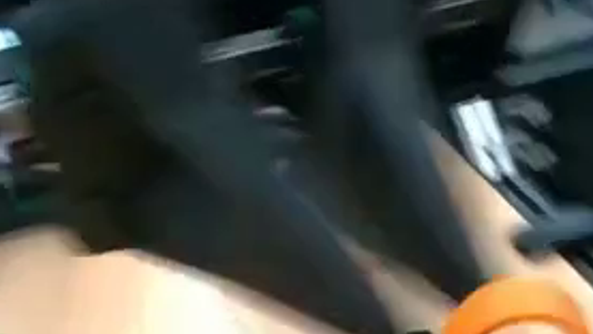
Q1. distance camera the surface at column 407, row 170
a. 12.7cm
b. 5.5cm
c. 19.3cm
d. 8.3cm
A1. a

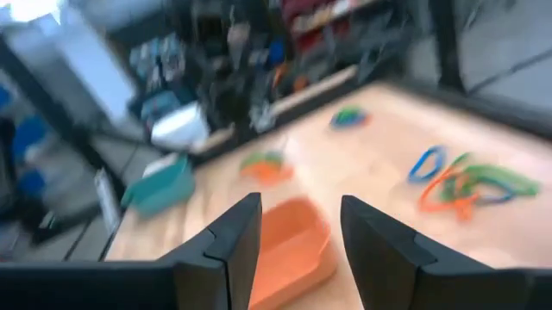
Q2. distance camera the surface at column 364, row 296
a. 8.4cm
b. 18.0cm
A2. a

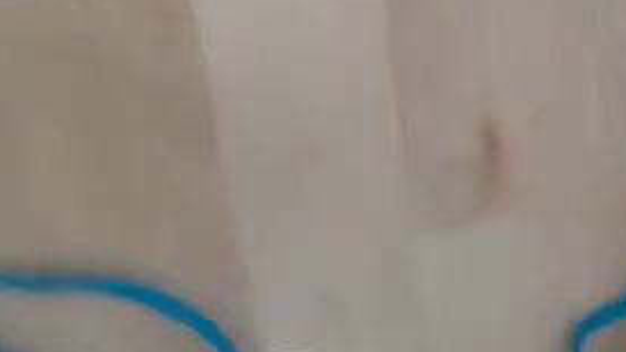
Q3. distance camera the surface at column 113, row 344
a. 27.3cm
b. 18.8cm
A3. b

